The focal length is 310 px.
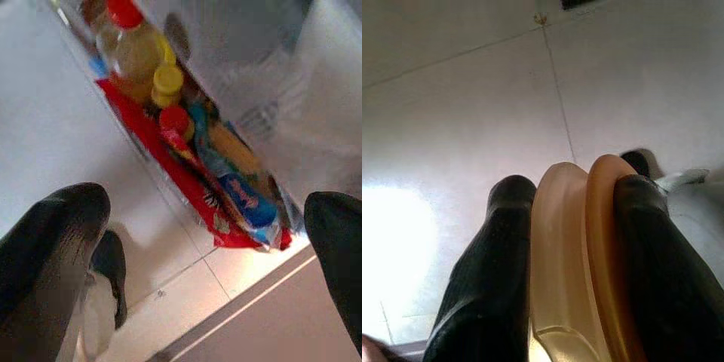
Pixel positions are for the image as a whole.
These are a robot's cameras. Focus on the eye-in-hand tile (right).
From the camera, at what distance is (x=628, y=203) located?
79 mm

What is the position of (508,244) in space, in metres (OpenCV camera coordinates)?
(-0.008, 0.014, 0.067)

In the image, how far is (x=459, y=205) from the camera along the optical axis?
71.4cm

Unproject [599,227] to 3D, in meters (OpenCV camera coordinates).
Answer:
(0.014, 0.012, 0.078)

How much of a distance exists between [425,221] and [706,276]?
75.0 cm

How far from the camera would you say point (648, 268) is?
2.42 inches

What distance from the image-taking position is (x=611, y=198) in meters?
0.09

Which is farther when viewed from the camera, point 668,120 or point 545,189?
point 668,120

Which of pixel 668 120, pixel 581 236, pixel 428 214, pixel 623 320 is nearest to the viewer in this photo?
pixel 623 320

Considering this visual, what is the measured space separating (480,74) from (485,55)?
4.0cm

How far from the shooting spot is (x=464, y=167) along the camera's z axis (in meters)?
0.70

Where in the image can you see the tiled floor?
[457, 113]

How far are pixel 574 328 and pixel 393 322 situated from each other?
89.5 cm

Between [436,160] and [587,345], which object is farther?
[436,160]

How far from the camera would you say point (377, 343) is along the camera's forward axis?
0.82 m

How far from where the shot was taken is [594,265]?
0.237 ft

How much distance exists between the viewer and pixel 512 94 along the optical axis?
2.149 feet

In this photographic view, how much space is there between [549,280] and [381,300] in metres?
0.88
